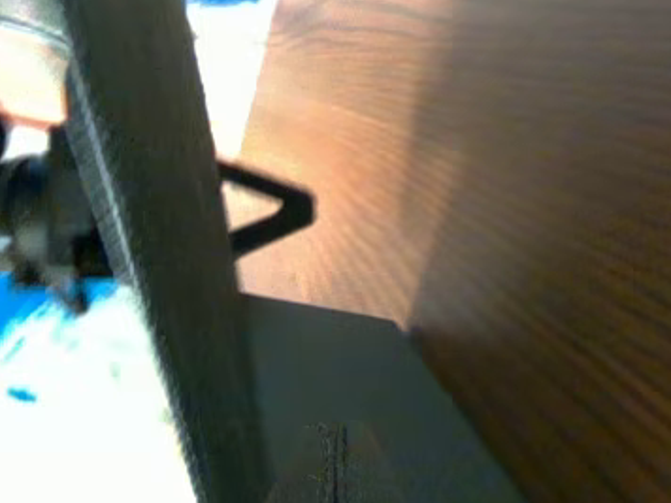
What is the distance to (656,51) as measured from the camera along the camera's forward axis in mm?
183

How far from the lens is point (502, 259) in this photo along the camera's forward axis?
0.24 metres

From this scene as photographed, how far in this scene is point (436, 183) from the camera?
0.30 meters

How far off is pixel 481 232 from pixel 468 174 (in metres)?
0.03

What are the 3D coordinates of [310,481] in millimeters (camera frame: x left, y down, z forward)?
(3, 27, 73)

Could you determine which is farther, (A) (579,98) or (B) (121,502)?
(B) (121,502)

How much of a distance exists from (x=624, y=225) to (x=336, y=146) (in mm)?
306

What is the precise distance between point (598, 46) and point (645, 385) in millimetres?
114

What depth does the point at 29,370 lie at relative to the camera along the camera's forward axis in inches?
45.89

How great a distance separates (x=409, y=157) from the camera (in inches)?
13.22

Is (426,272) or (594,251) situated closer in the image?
(594,251)

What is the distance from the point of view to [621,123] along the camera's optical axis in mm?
192

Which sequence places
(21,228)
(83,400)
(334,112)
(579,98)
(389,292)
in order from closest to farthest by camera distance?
1. (579,98)
2. (21,228)
3. (389,292)
4. (334,112)
5. (83,400)

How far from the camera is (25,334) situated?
1148 millimetres

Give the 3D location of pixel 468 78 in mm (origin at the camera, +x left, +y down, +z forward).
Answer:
(-63, -82, 290)

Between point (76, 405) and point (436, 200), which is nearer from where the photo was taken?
point (436, 200)

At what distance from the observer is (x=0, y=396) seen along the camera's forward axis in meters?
1.17

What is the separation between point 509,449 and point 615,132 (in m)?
0.11

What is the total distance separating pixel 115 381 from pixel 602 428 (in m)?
1.18

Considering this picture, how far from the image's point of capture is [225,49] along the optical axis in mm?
1057

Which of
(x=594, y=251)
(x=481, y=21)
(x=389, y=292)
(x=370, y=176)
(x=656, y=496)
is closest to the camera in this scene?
(x=656, y=496)

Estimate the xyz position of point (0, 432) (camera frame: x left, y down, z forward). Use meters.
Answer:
(0.654, 0.354, 1.182)

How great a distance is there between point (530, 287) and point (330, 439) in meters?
0.15
